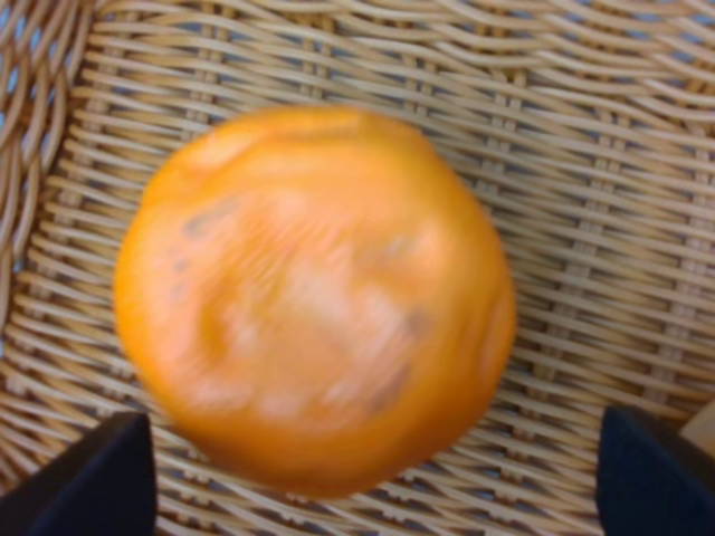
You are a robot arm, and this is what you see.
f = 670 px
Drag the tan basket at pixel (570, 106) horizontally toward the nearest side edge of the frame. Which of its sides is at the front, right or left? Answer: right
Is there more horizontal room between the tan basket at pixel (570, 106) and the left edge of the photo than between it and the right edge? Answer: yes
